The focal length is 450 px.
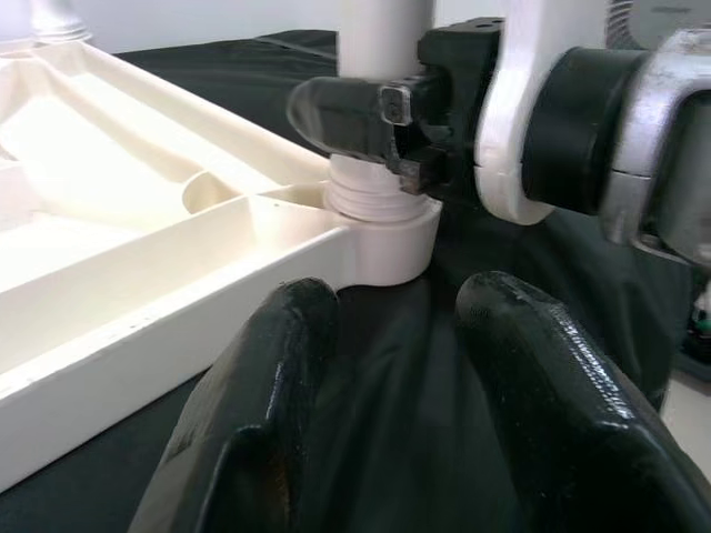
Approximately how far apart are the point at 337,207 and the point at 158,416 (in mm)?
94

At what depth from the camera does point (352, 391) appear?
15.4cm

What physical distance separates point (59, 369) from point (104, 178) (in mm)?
169

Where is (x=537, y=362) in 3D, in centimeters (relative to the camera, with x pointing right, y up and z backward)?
(2.6, -1.5, -6.7)

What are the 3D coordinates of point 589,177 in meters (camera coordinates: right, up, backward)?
(0.056, 0.021, -0.108)

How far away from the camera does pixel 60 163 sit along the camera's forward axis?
26.4 cm

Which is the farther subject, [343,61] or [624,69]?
[343,61]

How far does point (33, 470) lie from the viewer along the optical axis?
0.389ft

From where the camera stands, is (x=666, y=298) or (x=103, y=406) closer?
(x=103, y=406)

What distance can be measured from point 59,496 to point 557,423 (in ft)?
0.41

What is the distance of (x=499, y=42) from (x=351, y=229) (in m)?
0.08

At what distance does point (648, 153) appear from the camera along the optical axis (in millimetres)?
100

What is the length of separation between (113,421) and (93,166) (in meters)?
0.18

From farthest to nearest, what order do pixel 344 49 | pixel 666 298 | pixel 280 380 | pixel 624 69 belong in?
pixel 666 298
pixel 344 49
pixel 624 69
pixel 280 380

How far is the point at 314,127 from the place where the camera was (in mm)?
150

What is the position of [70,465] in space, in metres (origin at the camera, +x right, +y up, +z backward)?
(-0.079, -0.055, -0.123)

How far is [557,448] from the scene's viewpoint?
0.206ft

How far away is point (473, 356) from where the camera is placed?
9.2 cm

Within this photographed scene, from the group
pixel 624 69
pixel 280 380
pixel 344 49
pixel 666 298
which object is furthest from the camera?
pixel 666 298

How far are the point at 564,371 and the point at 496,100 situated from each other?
7.6 cm

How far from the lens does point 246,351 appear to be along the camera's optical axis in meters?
0.07

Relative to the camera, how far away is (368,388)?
0.509ft
